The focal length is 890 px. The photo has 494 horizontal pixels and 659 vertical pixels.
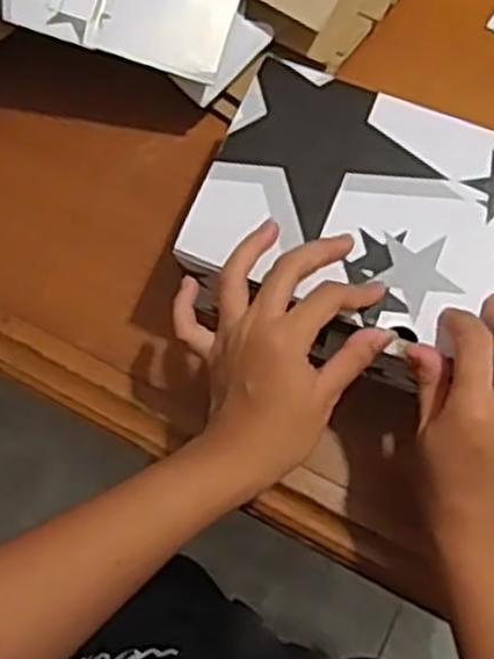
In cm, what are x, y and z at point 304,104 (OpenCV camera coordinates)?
(3.6, -13.9, 54.0)

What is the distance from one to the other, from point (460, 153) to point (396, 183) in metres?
0.044

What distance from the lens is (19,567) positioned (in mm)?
409

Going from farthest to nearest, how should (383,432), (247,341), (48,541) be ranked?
(383,432)
(247,341)
(48,541)

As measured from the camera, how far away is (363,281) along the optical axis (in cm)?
50.7

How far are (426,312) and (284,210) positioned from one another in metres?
0.100

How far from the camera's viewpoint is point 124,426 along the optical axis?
1.988 feet

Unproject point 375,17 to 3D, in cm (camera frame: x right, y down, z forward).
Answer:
(9.7, -23.6, 65.8)

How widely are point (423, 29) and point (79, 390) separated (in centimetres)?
37.1

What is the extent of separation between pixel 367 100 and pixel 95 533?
0.302 m

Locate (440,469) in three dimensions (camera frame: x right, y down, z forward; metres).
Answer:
(0.098, 0.070, 0.469)

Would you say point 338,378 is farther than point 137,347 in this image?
No

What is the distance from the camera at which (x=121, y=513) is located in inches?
17.13

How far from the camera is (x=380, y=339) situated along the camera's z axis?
498 mm

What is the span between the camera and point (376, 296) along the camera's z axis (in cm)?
50.2

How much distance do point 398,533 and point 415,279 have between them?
163 millimetres

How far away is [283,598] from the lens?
128.1 centimetres

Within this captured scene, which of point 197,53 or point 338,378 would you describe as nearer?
point 338,378

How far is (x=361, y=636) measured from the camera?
1283 millimetres

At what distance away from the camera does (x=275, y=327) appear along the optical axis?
476 mm

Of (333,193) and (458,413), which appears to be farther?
(333,193)

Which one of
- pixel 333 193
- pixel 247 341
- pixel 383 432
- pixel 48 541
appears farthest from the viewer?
pixel 383 432

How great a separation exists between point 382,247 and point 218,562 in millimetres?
850
